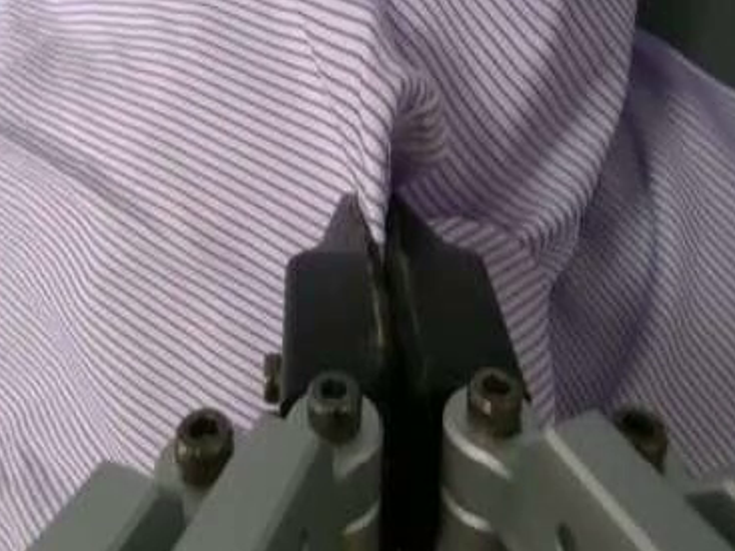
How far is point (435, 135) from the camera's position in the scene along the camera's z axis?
0.16 m

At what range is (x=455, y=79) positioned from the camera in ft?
0.54

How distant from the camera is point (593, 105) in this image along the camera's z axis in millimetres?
178

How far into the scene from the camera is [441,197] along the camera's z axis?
0.17 metres

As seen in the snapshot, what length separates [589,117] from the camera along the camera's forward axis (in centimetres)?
17.8

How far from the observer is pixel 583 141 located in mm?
178

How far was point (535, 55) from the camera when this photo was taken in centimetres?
16.6

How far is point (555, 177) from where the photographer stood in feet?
0.58
